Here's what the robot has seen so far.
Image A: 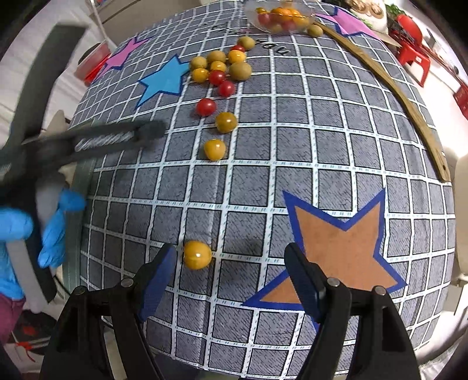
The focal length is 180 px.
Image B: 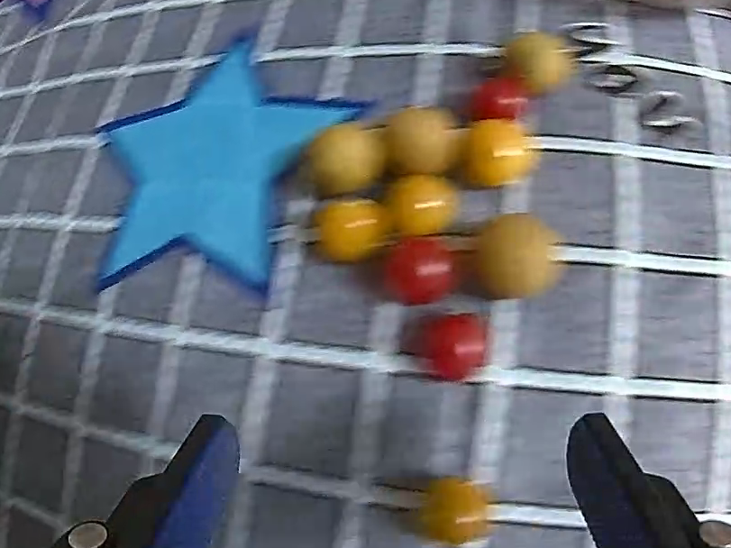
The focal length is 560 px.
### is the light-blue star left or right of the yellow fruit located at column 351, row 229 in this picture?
Left

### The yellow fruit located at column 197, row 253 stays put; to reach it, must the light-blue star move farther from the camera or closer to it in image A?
Closer

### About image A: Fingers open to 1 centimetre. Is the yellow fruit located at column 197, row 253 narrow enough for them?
No

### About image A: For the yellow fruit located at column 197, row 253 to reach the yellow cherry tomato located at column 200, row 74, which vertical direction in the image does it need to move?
Up

